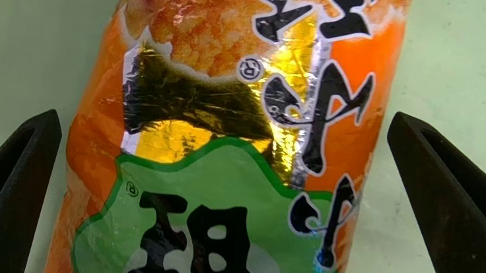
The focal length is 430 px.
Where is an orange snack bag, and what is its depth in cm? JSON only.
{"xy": [222, 140], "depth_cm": 8.7}
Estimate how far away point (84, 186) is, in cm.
10.1
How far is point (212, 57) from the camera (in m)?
0.083
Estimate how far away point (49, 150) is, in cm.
11.0
